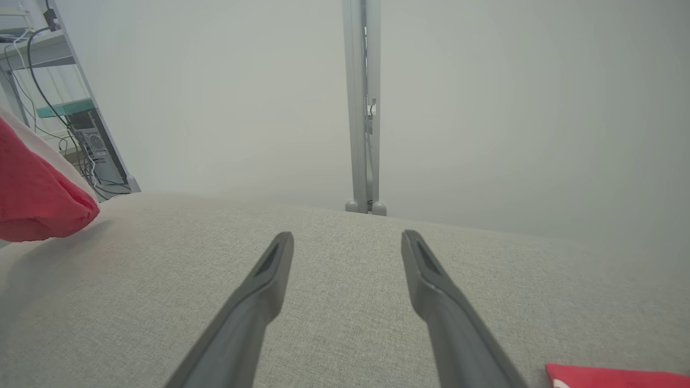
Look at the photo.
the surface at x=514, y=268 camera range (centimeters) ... 29.6
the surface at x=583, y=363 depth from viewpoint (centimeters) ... 19.1
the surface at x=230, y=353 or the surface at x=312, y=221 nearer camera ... surface at x=230, y=353
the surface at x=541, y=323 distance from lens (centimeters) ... 22.6
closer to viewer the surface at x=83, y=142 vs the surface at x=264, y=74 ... surface at x=264, y=74
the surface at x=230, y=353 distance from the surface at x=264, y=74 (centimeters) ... 72.6
